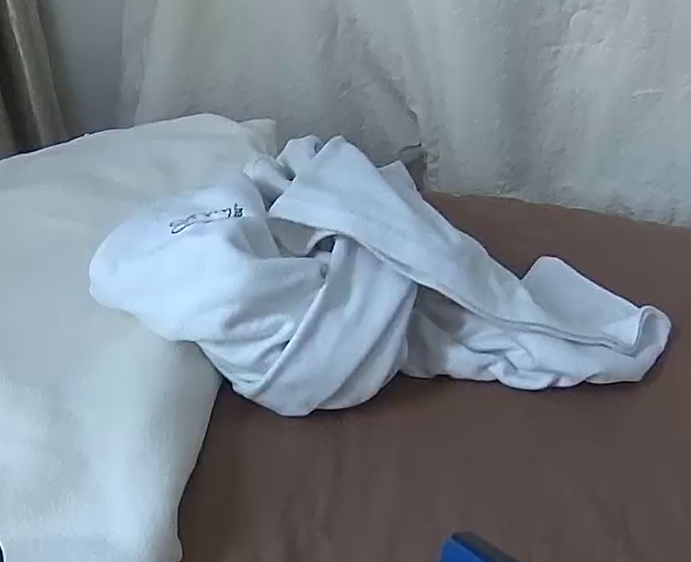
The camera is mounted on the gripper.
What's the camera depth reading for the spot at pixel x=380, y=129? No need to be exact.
884 mm

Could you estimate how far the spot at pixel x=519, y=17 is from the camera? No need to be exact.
774 mm

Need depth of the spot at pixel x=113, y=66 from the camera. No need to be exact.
1279 mm

